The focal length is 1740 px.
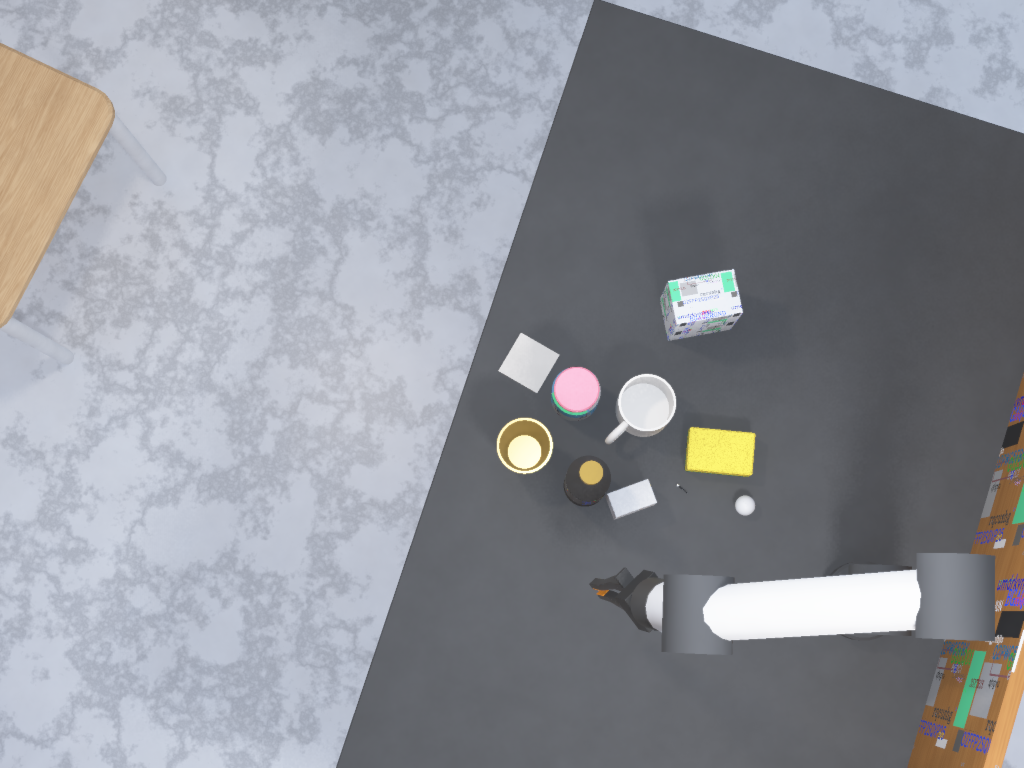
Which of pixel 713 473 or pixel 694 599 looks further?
pixel 713 473

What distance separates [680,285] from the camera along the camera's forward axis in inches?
92.34

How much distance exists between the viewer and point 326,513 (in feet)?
10.581

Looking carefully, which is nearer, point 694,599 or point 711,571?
point 694,599

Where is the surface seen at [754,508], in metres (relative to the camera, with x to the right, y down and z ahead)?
(0.338, 0.174, 2.430)

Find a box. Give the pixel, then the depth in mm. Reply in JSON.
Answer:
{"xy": [700, 304], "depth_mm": 2342}

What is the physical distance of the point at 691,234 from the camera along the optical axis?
2500 mm

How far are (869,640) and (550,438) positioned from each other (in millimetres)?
531

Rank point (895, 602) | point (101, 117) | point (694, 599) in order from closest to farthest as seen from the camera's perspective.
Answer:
point (895, 602) < point (694, 599) < point (101, 117)

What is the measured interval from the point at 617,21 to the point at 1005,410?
78.9 centimetres

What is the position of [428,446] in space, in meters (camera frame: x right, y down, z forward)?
(-0.155, 0.116, 3.240)

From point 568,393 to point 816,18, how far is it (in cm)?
131.1

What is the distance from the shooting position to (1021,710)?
3172 millimetres

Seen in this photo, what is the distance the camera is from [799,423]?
8.083 ft

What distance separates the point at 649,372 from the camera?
8.118 ft

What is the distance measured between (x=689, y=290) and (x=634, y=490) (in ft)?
0.936

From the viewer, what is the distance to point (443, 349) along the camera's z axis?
10.709ft

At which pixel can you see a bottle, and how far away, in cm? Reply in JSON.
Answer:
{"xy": [587, 481], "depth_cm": 222.3}

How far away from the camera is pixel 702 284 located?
7.695ft
